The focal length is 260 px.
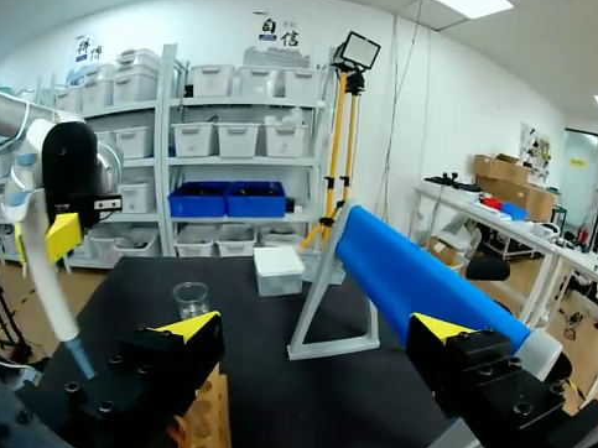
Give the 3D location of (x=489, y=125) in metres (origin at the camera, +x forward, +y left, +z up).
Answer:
(2.585, -2.484, 1.317)

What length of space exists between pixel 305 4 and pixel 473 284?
3107 mm

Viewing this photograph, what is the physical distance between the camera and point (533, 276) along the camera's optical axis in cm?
201.4

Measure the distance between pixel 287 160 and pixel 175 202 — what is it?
2.795 feet

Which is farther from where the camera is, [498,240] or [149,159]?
[498,240]

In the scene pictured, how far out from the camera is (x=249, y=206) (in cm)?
178.6

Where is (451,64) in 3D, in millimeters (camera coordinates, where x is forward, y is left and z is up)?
(2258, -1746, 1887)

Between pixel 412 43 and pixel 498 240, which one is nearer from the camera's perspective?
pixel 412 43

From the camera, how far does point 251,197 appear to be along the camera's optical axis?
1767 mm

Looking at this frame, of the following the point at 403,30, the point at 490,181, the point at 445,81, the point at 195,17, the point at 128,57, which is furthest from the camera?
the point at 490,181

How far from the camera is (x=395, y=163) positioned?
253.2cm

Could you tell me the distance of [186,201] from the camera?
1.71m

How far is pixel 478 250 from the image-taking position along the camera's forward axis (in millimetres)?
2609

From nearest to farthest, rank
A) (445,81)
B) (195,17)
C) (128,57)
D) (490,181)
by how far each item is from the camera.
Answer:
(128,57) < (195,17) < (445,81) < (490,181)

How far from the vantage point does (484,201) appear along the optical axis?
1674mm

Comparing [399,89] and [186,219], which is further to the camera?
[399,89]

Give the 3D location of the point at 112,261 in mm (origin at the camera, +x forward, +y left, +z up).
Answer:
(1769, 1579, -310)

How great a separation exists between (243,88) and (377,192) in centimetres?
165.3

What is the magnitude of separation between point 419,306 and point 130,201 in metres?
2.08

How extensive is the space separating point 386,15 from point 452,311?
3010mm

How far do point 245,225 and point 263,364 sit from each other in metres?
1.96

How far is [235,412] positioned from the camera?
29.0 centimetres

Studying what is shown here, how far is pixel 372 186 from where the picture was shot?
2554 mm
